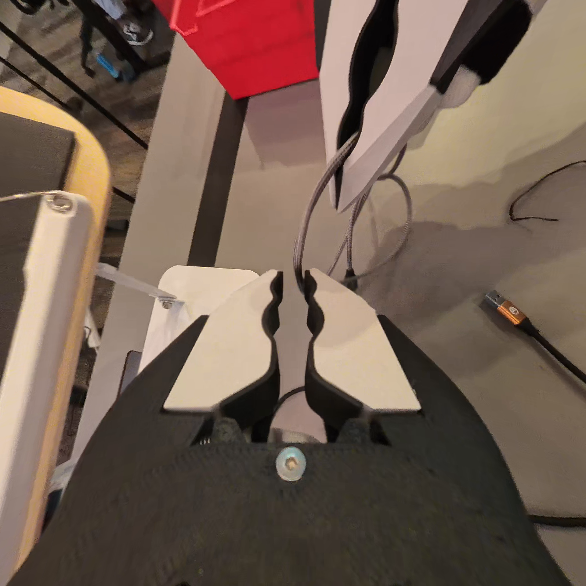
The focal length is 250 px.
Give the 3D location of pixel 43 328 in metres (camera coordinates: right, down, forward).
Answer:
(-0.128, 0.018, 0.127)

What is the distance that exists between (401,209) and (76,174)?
0.265m

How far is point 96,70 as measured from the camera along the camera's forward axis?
212.6 cm

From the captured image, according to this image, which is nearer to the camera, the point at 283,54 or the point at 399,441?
the point at 399,441

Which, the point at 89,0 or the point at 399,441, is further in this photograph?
the point at 89,0

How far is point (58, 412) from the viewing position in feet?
0.464

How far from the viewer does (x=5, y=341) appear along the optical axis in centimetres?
13.2

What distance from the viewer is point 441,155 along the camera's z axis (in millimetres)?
243

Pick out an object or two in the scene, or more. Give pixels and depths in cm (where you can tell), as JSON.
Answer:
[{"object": "cable", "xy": [312, 202]}, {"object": "red bag", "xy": [253, 47], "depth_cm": 28.2}, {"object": "loose orange plug", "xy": [507, 309], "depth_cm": 19.2}]

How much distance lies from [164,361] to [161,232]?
1.142ft

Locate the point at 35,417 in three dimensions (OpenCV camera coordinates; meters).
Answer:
(-0.132, 0.064, 0.126)

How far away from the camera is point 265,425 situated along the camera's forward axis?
0.826 feet

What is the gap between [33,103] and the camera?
0.516 feet

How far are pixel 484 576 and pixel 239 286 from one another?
278 mm

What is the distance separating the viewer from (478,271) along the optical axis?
0.213 m

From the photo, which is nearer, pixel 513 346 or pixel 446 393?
pixel 446 393

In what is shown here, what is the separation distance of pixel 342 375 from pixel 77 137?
224 millimetres

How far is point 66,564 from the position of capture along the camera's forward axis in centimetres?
3.8
